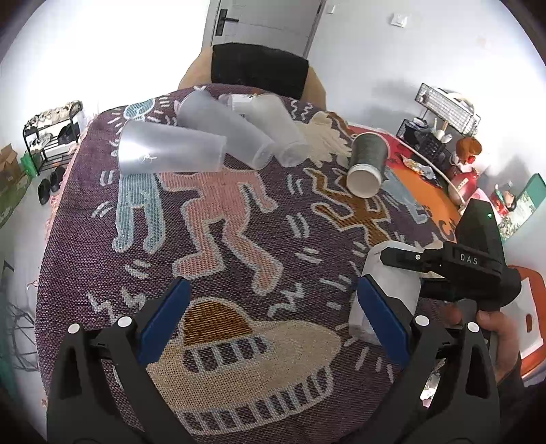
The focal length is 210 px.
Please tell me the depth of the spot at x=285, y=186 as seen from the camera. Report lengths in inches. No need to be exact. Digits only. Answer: 13
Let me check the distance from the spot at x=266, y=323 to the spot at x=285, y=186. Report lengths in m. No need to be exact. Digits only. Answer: 0.21
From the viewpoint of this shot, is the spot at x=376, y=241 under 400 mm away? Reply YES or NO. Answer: YES
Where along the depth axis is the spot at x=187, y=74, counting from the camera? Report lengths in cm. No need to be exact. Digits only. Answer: 48
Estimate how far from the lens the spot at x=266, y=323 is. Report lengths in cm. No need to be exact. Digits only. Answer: 19
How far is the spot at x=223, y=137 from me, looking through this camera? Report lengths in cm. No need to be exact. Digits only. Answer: 29
